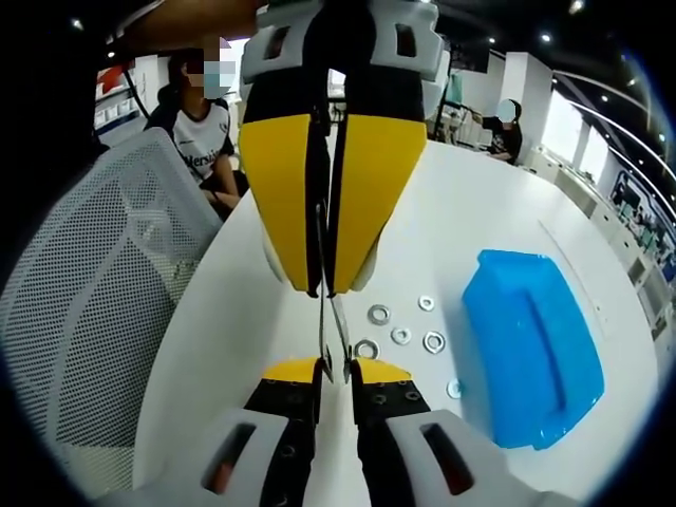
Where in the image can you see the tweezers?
(340, 329)

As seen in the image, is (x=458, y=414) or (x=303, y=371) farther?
(x=458, y=414)

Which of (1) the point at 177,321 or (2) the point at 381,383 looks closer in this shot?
(2) the point at 381,383

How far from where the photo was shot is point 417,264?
22.2 centimetres

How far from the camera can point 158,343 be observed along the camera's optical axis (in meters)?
0.165

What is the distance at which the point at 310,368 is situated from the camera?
91mm

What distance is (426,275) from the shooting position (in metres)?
0.213

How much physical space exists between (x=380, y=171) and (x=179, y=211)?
0.256 metres

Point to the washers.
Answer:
[401, 336]

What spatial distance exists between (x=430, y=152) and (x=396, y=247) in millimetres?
453

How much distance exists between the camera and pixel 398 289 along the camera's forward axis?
19.8 cm

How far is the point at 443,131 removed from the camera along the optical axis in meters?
1.922

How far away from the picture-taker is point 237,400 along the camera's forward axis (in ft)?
0.387

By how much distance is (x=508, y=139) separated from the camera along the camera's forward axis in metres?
1.486

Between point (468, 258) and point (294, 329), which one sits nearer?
point (294, 329)

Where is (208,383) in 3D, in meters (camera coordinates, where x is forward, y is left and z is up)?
(0.122, 0.095, -0.091)

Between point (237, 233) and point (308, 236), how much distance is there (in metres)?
0.220

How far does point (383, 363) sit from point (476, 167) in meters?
0.636

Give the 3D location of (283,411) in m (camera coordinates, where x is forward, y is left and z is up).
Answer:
(0.061, 0.019, -0.052)
